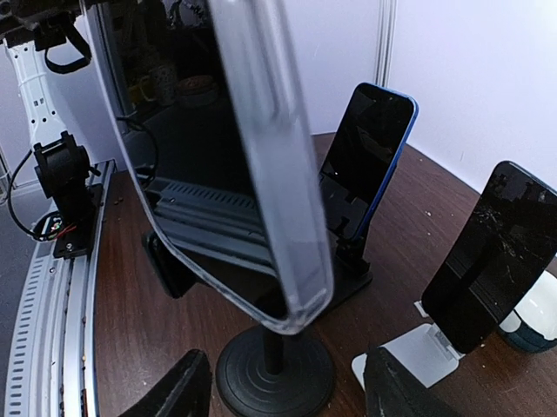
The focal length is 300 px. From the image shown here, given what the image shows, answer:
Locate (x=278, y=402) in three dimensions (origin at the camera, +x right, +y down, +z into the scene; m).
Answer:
(-0.004, 0.175, 0.223)

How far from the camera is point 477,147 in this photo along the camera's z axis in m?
0.538

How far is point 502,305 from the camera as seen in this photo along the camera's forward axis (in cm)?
16.0

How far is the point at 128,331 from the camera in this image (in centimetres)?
28.3

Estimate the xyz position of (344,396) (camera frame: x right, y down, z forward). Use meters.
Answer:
(0.058, 0.180, 0.236)

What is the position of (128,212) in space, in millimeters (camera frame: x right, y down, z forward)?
(-264, 10, 459)

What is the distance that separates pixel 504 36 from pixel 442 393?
0.612 metres

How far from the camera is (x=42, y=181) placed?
33.7 centimetres

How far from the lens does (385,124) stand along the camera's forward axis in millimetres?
243

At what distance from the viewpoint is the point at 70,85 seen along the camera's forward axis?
0.474 meters

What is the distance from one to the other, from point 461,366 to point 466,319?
11.7 centimetres

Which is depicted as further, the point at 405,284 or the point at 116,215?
the point at 116,215

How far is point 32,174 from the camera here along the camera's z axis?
0.519 m

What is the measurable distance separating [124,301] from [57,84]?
19.29 inches

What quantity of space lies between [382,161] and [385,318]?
182 millimetres

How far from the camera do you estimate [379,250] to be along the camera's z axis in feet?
1.308

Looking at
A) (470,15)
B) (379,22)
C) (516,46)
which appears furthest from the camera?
(379,22)

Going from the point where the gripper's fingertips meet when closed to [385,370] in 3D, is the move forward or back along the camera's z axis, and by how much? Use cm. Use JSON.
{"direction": "back", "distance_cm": 1.9}

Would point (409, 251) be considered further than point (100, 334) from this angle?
Yes

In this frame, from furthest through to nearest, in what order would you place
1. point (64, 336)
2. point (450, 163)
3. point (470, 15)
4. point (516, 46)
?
point (450, 163)
point (470, 15)
point (516, 46)
point (64, 336)

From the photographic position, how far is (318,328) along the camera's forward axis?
30.1cm

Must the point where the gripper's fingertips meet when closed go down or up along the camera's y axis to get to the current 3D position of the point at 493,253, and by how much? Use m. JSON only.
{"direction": "up", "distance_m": 0.021}

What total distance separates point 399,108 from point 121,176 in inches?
21.56

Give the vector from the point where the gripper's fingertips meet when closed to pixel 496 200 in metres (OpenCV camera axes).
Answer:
(0.147, -0.059, 0.076)

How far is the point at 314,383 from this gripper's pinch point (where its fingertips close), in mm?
188

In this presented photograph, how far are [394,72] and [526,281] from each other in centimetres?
72.3

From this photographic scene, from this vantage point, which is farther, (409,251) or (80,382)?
(409,251)
